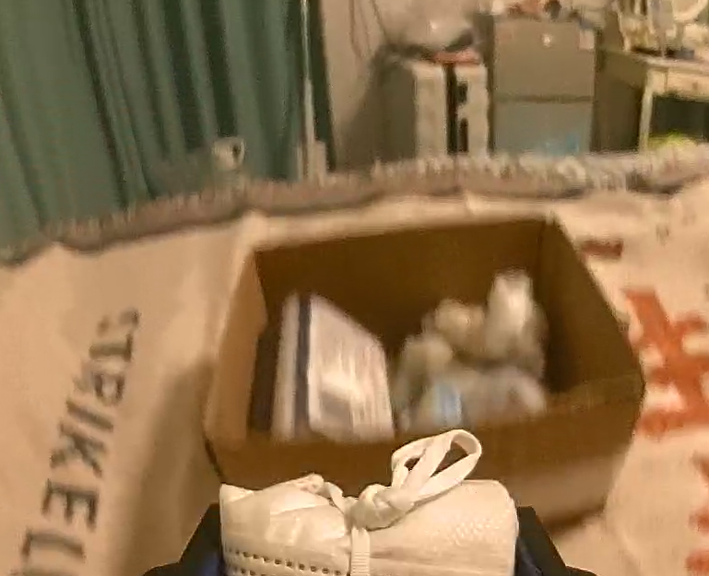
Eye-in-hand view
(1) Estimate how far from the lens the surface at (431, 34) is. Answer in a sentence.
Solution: I'd estimate 1769 mm.
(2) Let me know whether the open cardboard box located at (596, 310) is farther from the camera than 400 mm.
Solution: No
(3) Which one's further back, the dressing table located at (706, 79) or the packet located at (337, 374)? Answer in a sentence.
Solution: My answer is the dressing table.
